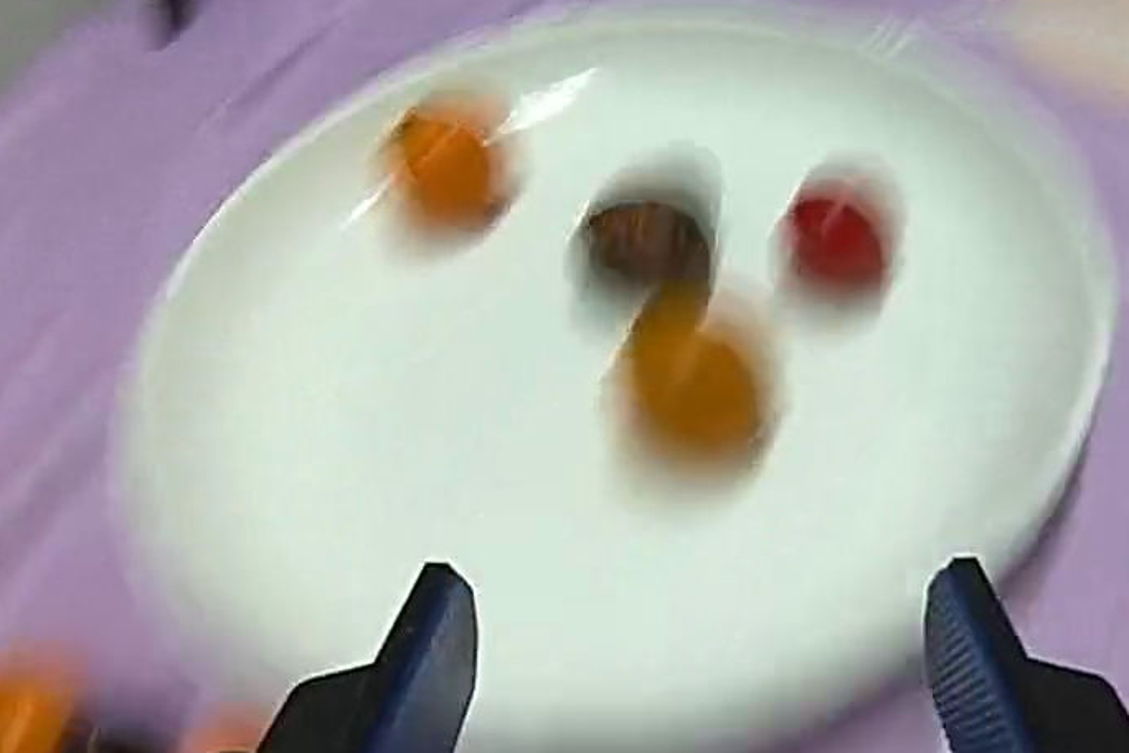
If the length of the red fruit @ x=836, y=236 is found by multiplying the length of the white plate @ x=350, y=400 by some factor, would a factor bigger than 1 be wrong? yes
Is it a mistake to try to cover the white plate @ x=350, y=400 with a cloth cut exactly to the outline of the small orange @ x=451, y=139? yes
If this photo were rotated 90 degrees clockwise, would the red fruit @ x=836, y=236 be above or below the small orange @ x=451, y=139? below
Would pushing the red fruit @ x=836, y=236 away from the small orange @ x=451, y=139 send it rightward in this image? yes
